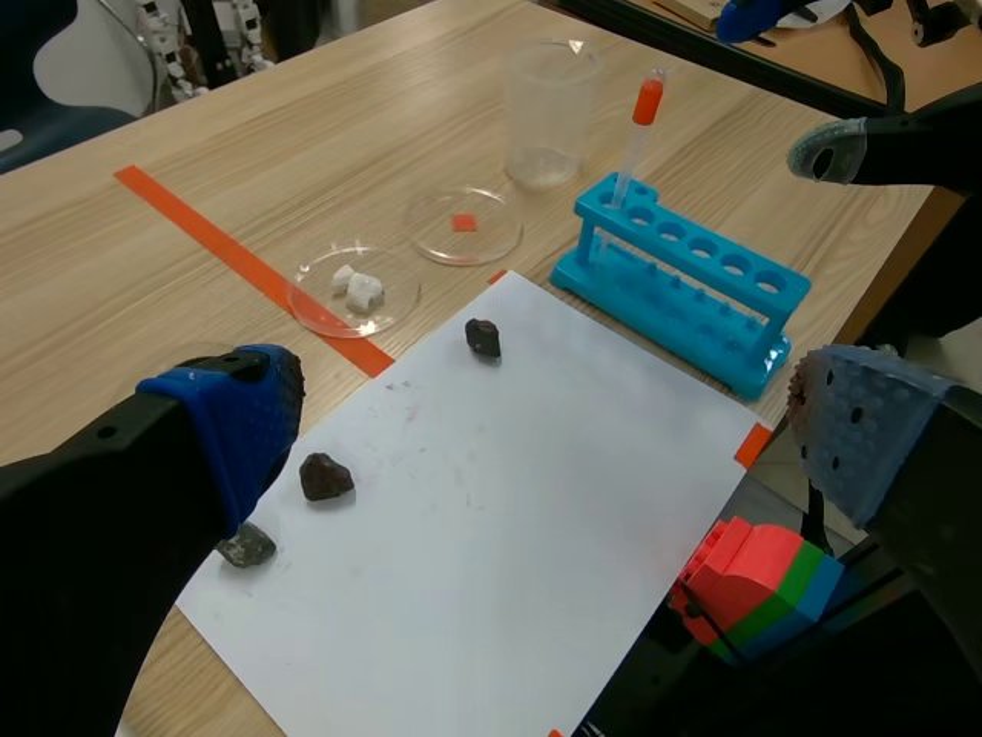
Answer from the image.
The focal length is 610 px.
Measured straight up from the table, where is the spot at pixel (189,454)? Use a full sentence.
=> Measured up from the table, the spot at pixel (189,454) is at 23 centimeters.
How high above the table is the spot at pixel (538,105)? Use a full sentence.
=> The spot at pixel (538,105) is 7 centimeters above the table.
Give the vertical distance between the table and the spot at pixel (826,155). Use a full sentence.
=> The spot at pixel (826,155) is 18 centimeters above the table.
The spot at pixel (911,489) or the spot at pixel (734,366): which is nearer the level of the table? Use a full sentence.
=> Of the spot at pixel (911,489) and the spot at pixel (734,366), the spot at pixel (734,366) is lower.
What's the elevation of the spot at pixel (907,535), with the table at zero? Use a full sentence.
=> Relative to the table, the height of the spot at pixel (907,535) is 23 centimeters.
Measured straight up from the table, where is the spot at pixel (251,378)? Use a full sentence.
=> Measured up from the table, the spot at pixel (251,378) is at 22 centimeters.
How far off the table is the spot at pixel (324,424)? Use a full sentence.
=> The spot at pixel (324,424) is 0 centimeters above the table.
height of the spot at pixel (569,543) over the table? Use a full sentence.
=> The spot at pixel (569,543) is 0 centimeters above the table.
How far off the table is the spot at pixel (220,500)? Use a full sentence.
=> Measured up from the table, the spot at pixel (220,500) is at 22 centimeters.
